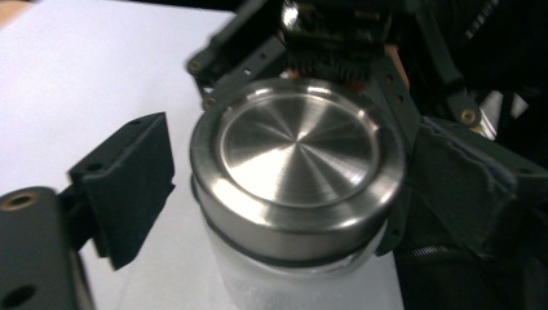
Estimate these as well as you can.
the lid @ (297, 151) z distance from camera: 9.2 centimetres
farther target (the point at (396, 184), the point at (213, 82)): the point at (213, 82)
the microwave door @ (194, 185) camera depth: not in the image
